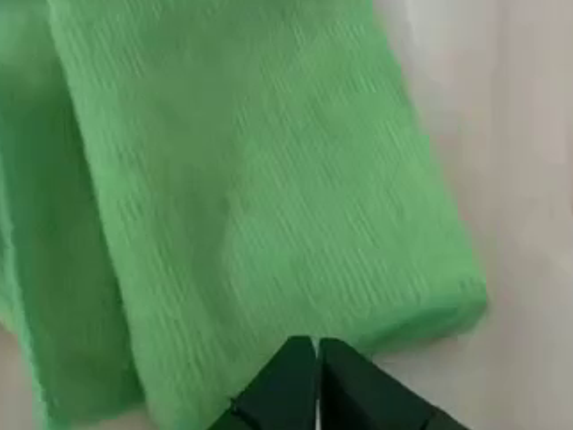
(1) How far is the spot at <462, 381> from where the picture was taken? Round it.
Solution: About 13cm
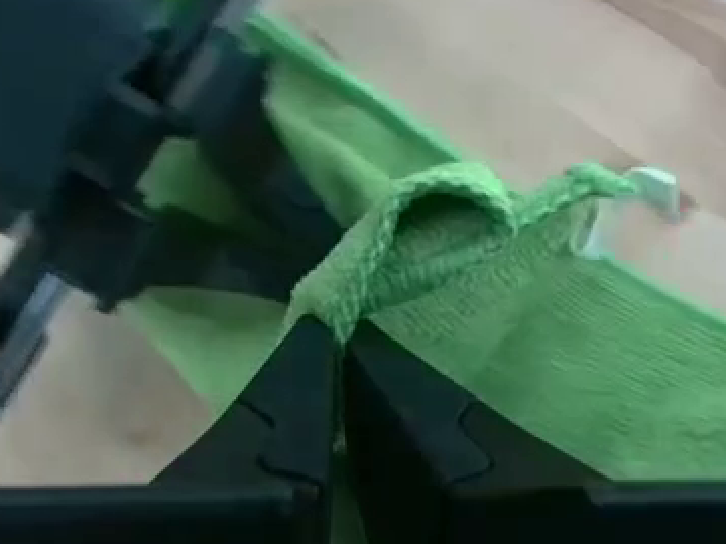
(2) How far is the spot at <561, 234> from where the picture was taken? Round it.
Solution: About 18cm
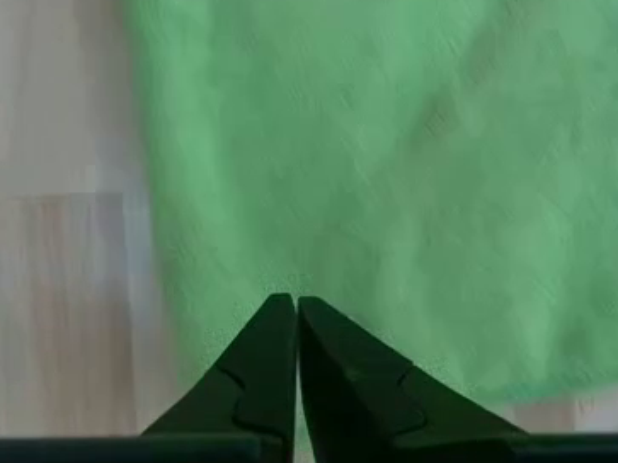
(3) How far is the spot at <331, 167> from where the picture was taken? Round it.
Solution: About 17cm
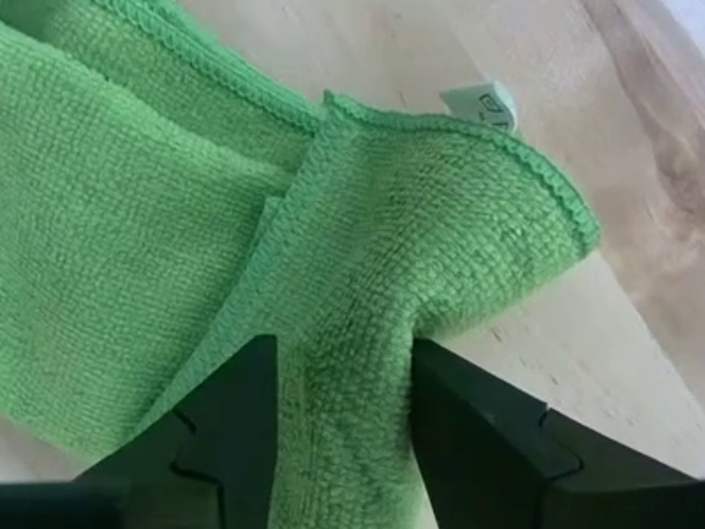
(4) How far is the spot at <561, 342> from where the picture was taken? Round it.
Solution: About 16cm
